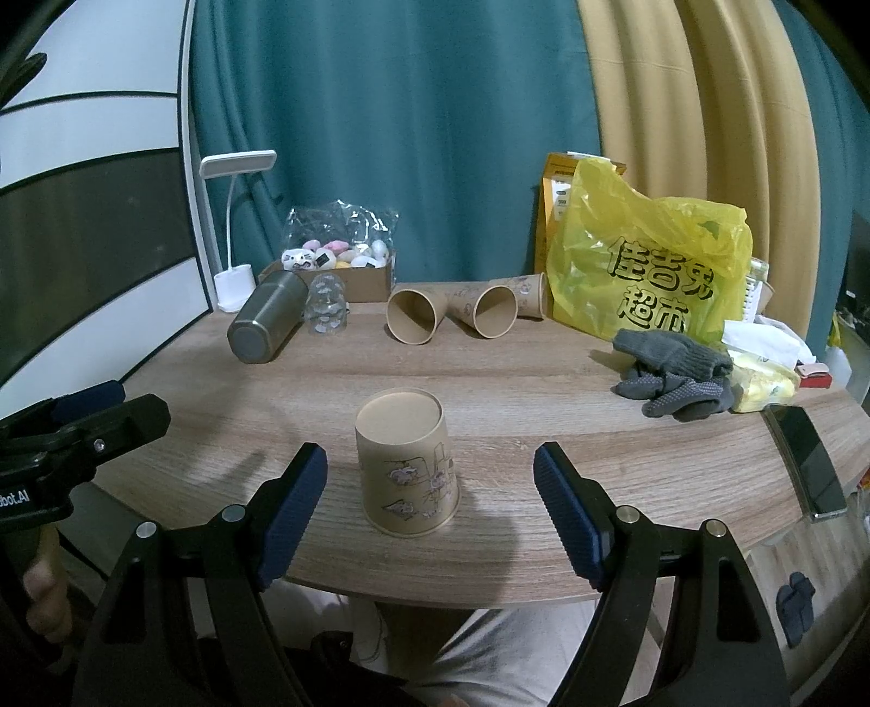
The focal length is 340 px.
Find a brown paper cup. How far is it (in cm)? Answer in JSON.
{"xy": [404, 462], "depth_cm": 17.4}
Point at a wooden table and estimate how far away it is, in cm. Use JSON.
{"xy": [516, 380], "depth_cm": 35.0}
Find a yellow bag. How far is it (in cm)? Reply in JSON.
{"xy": [647, 266], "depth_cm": 37.5}
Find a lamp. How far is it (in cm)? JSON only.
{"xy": [236, 288], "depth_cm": 60.3}
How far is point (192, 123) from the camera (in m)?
0.434
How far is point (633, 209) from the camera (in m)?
0.332
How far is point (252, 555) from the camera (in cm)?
6.1
